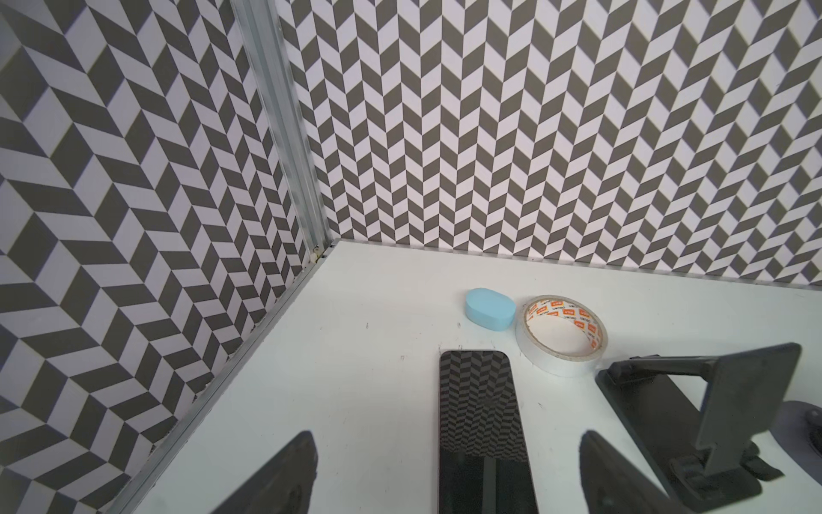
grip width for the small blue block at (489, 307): 0.057 metres
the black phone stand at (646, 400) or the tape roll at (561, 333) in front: The black phone stand
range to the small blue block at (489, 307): 0.332 metres
